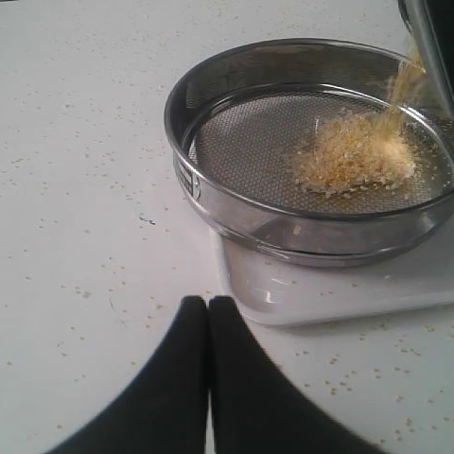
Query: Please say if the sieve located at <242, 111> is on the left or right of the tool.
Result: right
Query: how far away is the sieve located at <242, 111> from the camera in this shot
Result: 38.9 cm
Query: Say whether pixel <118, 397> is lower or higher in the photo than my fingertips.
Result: lower
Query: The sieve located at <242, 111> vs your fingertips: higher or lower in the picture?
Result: higher
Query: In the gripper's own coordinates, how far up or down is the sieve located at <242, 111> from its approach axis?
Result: up: 1.0 cm
